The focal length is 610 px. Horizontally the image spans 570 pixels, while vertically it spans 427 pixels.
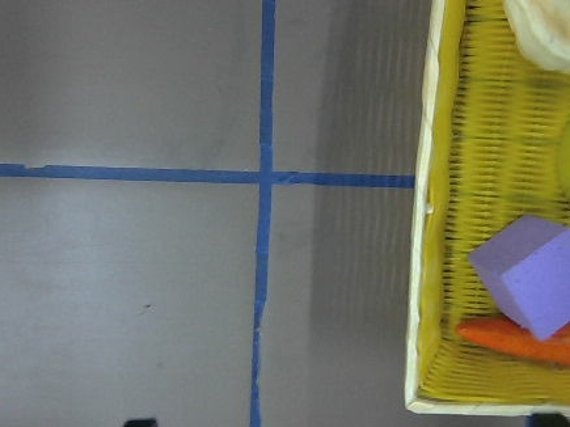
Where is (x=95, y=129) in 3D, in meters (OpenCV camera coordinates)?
(-0.148, -0.066, 0.475)

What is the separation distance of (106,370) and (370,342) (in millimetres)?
222

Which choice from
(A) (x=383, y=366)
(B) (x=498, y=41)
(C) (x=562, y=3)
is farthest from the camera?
(A) (x=383, y=366)

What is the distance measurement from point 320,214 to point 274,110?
9.0 centimetres

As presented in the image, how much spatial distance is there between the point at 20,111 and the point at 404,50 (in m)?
0.300

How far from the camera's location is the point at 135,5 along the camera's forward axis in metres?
0.458

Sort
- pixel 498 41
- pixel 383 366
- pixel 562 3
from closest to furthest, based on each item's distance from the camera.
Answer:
pixel 562 3
pixel 498 41
pixel 383 366

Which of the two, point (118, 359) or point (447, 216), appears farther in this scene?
point (118, 359)

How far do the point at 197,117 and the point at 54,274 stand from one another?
6.85 inches

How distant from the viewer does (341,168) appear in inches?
18.92

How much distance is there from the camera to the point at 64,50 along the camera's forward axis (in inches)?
18.27

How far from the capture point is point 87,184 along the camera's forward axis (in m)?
0.483

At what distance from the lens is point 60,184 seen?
1.586 feet

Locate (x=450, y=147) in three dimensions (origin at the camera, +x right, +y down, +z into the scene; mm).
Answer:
(127, -51, 465)

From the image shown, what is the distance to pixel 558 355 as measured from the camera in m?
0.464

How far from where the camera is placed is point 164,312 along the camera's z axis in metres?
0.503

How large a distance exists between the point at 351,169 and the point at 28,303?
0.286m

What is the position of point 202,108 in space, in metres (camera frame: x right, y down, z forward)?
(-0.064, -0.082, 0.472)

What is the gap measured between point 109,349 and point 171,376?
0.184 feet

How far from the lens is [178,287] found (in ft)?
1.637

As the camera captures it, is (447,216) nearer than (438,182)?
No

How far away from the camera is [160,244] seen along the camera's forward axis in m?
0.492

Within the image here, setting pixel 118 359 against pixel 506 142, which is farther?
pixel 118 359
